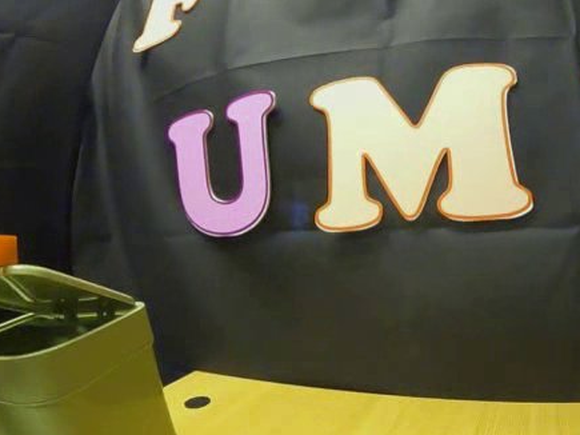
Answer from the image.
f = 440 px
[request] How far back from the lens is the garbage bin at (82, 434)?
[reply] 28.9 centimeters
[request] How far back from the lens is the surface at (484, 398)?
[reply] 60.1 centimeters
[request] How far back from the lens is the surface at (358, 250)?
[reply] 72.1 centimeters
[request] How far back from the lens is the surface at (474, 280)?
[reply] 61.9 centimeters
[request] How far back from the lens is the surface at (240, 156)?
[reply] 83.4 centimeters
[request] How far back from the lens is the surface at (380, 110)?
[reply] 71.1 centimeters
